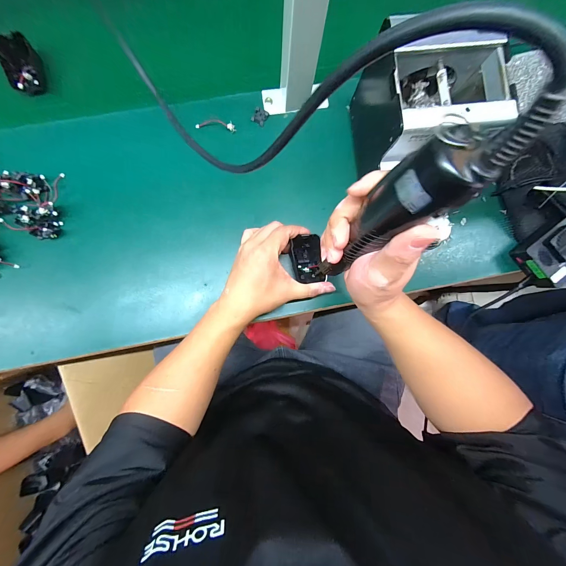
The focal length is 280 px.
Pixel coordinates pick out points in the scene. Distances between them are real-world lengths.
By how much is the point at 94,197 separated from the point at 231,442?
385mm

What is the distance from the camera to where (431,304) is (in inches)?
43.45

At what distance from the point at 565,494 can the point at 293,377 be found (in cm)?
32.0

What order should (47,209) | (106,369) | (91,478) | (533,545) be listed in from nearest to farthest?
(533,545) < (91,478) < (47,209) < (106,369)

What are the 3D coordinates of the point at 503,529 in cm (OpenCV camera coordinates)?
(16.5, 18.4, 20.7)

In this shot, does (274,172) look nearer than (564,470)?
No

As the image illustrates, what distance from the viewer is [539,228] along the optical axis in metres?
0.417

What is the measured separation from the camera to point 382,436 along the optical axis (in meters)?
0.316

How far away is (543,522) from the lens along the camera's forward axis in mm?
210

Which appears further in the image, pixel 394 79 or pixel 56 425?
pixel 56 425

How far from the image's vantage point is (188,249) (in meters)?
0.408

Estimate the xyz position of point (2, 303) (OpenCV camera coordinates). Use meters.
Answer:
(-0.394, 0.029, 0.390)

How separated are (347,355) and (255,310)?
271mm

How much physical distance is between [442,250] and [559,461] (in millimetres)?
273

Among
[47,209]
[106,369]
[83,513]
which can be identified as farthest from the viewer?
[106,369]

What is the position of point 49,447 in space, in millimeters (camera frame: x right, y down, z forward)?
(-589, 415, 700)

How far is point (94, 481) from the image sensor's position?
0.887 feet

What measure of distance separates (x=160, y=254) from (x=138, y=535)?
0.313m

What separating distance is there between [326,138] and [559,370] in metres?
0.475

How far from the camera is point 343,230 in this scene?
0.779ft

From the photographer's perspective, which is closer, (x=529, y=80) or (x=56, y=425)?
(x=529, y=80)

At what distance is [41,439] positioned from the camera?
1.830ft

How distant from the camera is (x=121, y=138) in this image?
1.287 feet
